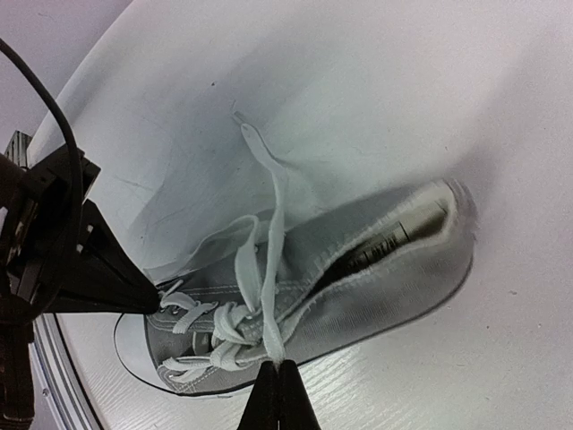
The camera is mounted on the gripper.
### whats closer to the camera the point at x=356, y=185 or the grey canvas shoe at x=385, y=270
the grey canvas shoe at x=385, y=270

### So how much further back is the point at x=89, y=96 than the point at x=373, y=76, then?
17.0 cm

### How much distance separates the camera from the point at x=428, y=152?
17.4 cm

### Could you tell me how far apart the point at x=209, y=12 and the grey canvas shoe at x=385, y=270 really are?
32.2 cm

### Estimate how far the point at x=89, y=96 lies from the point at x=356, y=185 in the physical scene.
40.4 cm

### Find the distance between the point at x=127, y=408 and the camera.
23.2 cm

